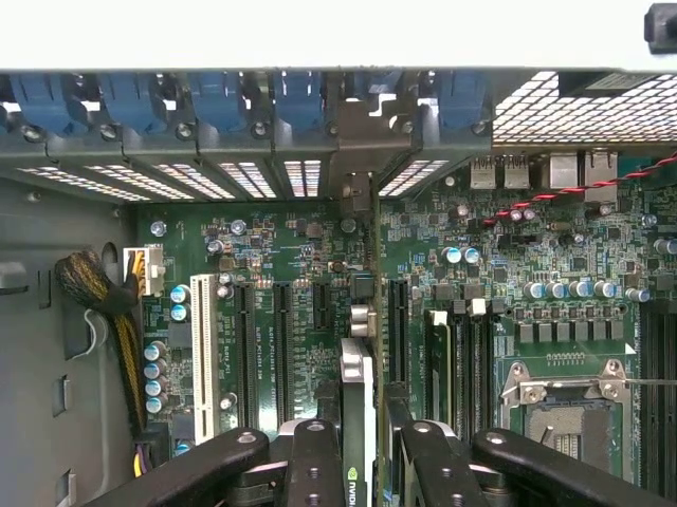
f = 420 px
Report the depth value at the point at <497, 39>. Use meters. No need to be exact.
It's 0.08 meters away.
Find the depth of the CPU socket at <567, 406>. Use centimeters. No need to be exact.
23 centimeters from the camera.
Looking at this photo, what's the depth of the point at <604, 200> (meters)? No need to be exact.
Looks like 0.20 meters.
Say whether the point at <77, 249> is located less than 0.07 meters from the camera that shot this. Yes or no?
No
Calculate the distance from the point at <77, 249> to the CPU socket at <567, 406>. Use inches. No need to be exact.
Straight line: 10 inches.
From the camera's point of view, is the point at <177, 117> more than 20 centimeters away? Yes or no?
No
